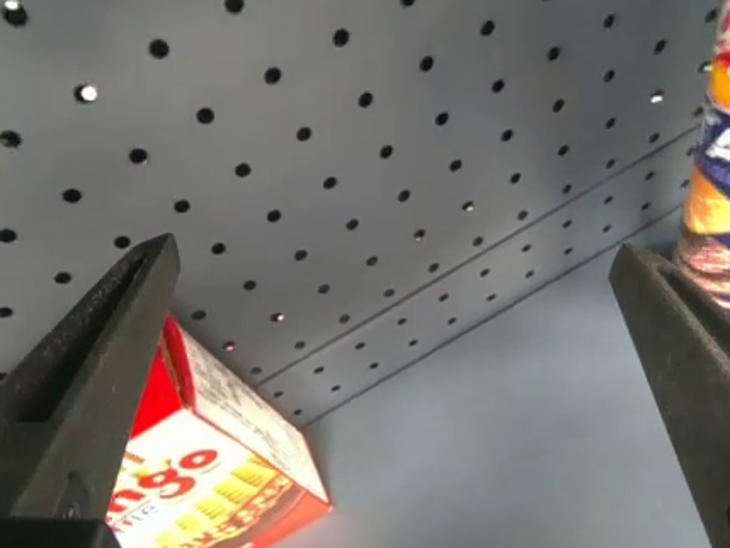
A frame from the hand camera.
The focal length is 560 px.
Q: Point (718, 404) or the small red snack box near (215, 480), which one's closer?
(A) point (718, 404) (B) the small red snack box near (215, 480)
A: A
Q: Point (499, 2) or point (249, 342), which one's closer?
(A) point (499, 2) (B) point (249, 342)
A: A
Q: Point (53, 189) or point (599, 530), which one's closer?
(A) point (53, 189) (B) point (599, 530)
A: A
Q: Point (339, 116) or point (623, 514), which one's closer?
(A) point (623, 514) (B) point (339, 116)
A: B
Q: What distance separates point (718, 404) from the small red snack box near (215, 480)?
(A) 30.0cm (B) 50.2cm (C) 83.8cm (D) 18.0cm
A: D
